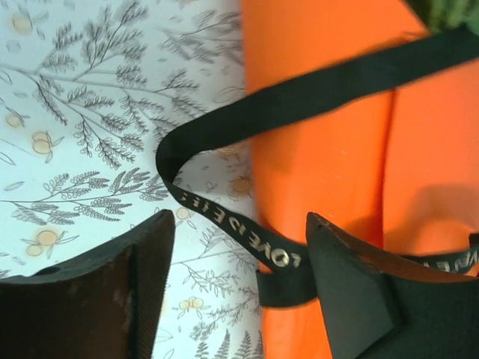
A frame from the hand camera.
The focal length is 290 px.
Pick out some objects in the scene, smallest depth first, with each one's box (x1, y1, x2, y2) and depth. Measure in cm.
1. black strap: [156, 25, 479, 277], 16.6 cm
2. black strap: [257, 233, 479, 308], 18.8 cm
3. orange bag: [242, 0, 479, 359], 19.9 cm

